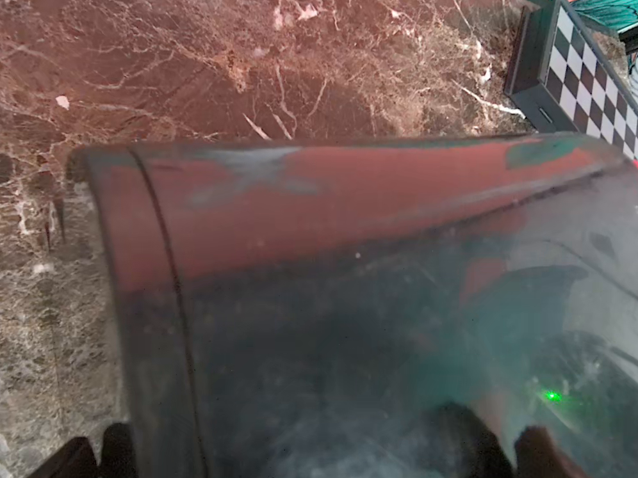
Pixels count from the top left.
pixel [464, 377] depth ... 10.3cm
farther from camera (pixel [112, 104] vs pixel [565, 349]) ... pixel [112, 104]
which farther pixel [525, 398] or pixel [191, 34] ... pixel [191, 34]
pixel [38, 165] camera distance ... 21.0cm
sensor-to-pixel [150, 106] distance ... 24.3cm
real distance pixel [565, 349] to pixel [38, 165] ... 23.5cm
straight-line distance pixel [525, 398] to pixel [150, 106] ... 22.8cm
